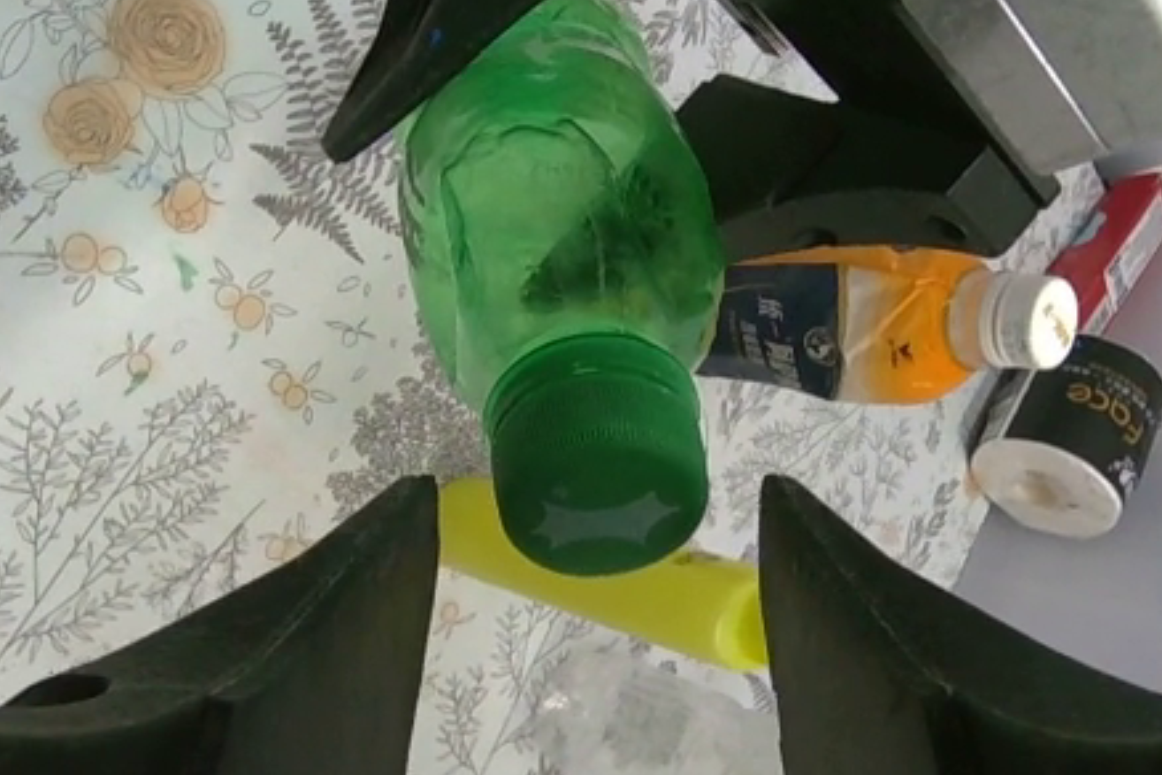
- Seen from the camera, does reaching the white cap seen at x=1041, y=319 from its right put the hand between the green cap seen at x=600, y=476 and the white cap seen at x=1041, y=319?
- No.
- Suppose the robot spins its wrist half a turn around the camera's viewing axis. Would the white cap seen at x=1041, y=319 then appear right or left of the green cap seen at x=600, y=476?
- Left.
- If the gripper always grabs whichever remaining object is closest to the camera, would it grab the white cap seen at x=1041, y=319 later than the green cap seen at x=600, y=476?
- Yes.
